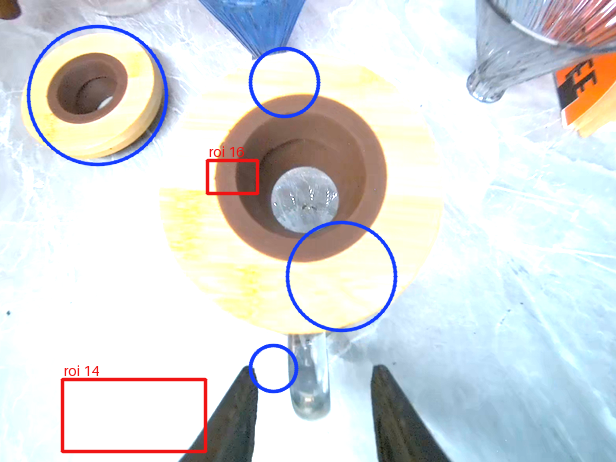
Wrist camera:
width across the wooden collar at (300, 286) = 99 millimeters
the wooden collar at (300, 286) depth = 83 millimeters
